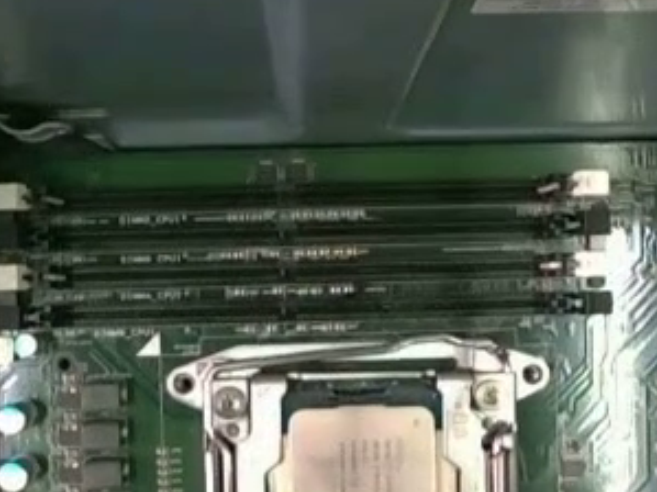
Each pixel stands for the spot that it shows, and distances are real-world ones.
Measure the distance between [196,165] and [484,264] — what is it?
3.23 inches

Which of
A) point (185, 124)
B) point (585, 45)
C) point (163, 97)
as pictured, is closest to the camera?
point (585, 45)

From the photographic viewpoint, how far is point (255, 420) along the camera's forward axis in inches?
9.01

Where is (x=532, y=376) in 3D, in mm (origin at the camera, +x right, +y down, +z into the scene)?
(56, 36, 237)

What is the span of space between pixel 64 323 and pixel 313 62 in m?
0.11

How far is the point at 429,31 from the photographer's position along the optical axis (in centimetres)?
14.8

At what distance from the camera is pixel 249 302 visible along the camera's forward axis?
235 mm

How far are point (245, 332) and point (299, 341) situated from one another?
1.5cm

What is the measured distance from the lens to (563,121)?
0.735 ft

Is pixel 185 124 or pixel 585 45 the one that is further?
pixel 185 124

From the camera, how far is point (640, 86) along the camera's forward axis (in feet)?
0.62

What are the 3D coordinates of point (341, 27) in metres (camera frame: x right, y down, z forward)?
(0.002, -0.035, 0.145)

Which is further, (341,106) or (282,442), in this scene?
(282,442)

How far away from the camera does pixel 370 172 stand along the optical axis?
0.783 feet

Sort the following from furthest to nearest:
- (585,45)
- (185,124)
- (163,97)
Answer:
(185,124) > (163,97) > (585,45)

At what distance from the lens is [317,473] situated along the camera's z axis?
0.744ft

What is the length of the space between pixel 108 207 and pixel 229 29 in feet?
0.33

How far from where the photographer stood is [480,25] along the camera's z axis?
0.478ft

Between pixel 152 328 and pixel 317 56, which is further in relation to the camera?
pixel 152 328

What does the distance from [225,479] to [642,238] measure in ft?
0.43

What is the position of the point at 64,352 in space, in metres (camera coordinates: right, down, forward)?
(-0.072, 0.029, 0.235)

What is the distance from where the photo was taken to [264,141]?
9.28 inches

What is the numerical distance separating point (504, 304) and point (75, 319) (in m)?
0.12
